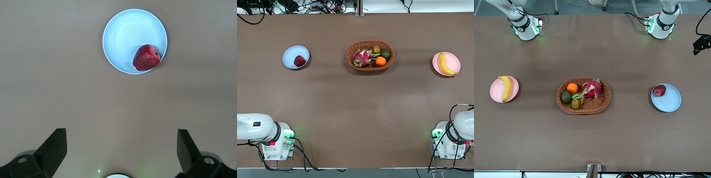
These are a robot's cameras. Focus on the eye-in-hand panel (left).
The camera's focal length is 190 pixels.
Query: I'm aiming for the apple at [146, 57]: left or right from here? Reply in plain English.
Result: To bring the tool in line with the apple at [146, 57], nudge it right.
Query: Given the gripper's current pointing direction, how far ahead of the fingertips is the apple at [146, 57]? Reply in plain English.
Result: For the fingertips to be even with the apple at [146, 57], the arm must advance 38.3 cm.
